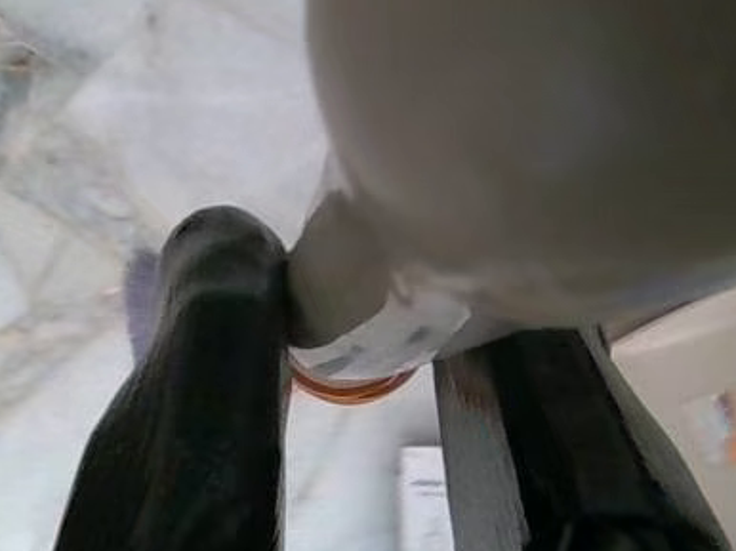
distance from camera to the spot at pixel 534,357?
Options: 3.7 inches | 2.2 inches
3.7 inches
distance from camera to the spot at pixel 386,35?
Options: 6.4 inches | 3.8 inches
3.8 inches
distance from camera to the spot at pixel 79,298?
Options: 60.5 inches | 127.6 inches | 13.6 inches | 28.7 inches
28.7 inches
